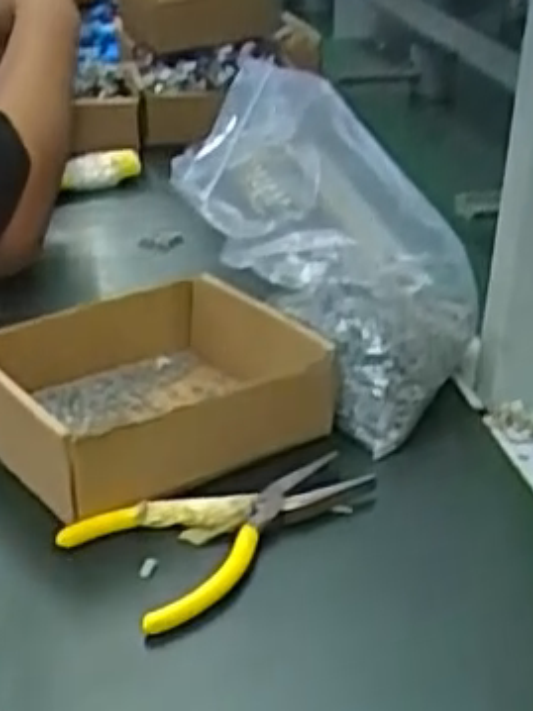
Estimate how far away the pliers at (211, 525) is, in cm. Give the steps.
Edges: (57, 534), (334, 459)
Physical size across the view ≈ 14.0 cm
Apparent size = √((334 - 57)² + (534 - 459)²) = 287 px
Focal length ≈ 1160 px
Distance from the camera = focal length · physical size / apparent size = 1160 · 14.0 / 287 = 56.6 cm
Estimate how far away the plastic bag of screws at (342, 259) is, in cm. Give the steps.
Edges: (228, 89), (441, 388)
Physical size across the view ≈ 21.0 cm
Apparent size = √((441 - 228)² + (388 - 89)²) = 367 px
Distance from the camera = focal length · physical size / apparent size = 1160 · 21.0 / 367 = 66.4 cm
